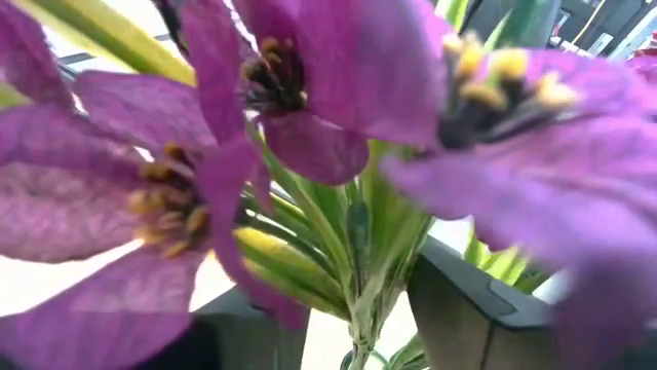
Looking at point <138, 354> and point <407, 263>, what sits nearer the lens is point <138, 354>.
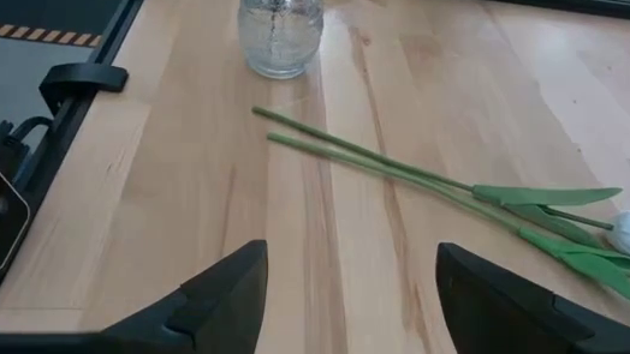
Looking at point <616, 282> and point <485, 37>, what sits nearer the lens is point <616, 282>.
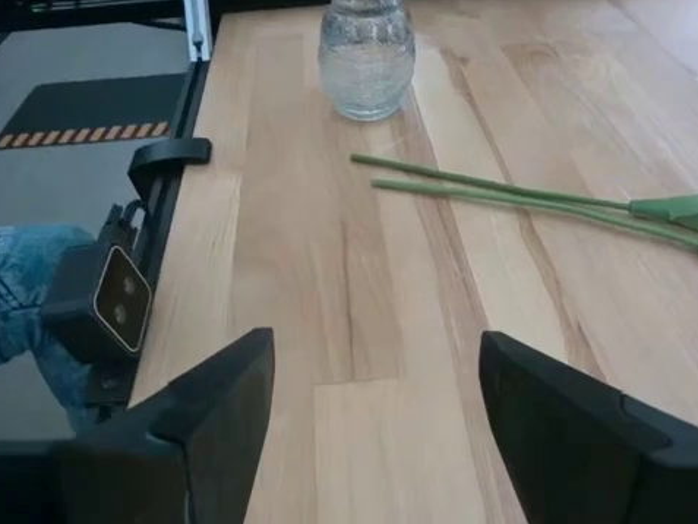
Looking at point <597, 193> and point <35, 433>, what sits nearer the lens is point <597, 193>.
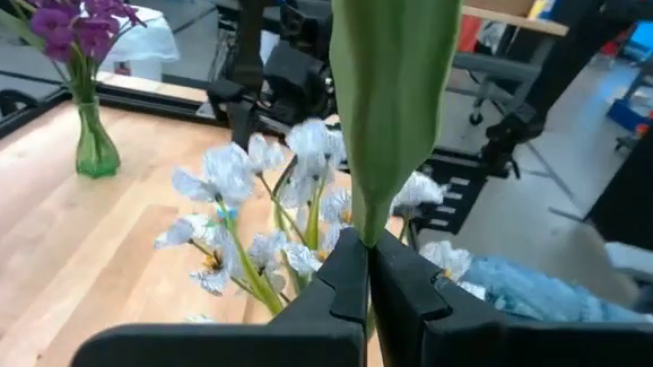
Looking at point <365, 102> and point <632, 183>, what sits nearer the lens is point <365, 102>.
